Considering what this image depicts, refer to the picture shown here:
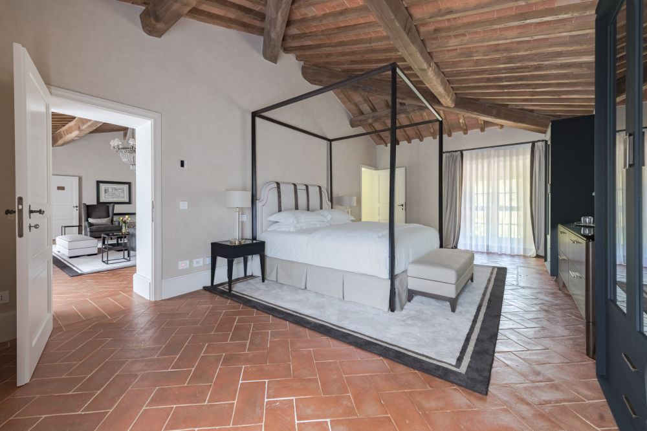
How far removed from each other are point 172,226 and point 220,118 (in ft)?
5.14

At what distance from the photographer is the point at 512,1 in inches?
93.5

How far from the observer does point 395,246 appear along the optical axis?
2.79 meters

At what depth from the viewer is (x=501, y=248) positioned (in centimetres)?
598

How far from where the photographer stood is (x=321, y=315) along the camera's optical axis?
2.61 m

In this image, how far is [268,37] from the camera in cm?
387

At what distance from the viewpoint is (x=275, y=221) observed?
4.17m

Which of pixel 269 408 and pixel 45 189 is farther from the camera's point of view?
pixel 45 189

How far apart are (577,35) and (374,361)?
3.57 metres

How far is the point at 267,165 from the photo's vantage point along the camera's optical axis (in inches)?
172

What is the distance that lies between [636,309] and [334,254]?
221 cm

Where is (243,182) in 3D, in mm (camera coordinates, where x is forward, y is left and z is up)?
(3979, 1163, 485)

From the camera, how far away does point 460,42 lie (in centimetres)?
298

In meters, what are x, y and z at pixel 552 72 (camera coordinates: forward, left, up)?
(3.31, -2.78, 1.73)

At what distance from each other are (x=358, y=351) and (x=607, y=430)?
1.28 metres

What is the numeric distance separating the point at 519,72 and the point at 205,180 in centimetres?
421

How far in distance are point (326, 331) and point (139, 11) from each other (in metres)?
3.80

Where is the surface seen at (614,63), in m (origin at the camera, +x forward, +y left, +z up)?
(1.54, -1.64, 0.85)

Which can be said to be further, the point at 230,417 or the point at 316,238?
the point at 316,238

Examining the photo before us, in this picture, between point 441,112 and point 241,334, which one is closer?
point 241,334

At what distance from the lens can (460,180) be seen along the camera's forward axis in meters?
6.36

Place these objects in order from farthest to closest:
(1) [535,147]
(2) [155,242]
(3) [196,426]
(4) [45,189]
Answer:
(1) [535,147], (2) [155,242], (4) [45,189], (3) [196,426]

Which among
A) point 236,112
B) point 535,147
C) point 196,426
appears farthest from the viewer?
point 535,147
